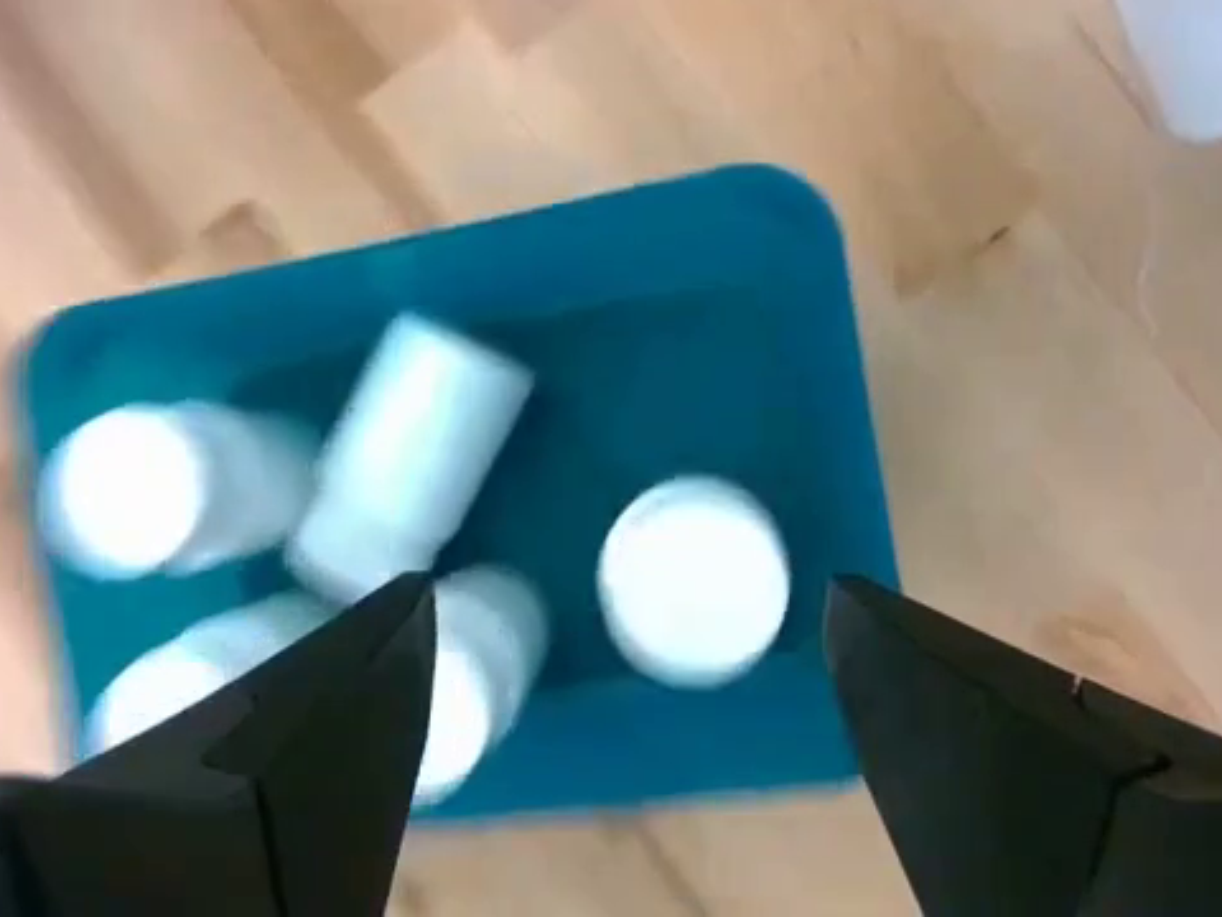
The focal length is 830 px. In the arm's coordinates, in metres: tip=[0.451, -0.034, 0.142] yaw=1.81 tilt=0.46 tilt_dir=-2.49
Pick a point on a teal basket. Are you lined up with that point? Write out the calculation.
Teal basket: at (757, 334)
Where the gripper would land: (664, 585)
Error right in the picture ≈ 0.021 m
Error up in the picture ≈ 0.064 m
Picture right, in the arm's axes = (cos(yaw), sin(yaw)) = (cos(1.81), sin(1.81)) = (-0.237, 0.972)
Picture up, in the arm's axes = (-sin(yaw), cos(yaw)) = (-0.972, -0.237)
Move = error right · picture right + error up · picture up = 0.021 · (-0.237, 0.972) + 0.064 · (-0.972, -0.237) = (-0.067, 0.005) m
Goal = tip + move = (0.451, -0.034) + (-0.067, 0.005) = (0.384, -0.029) m
Length of the move = √((-0.067)² + 0.005²) = 0.067 m
Lined up (within 0.02 m)? 0.067 ≥ 0.02, so no
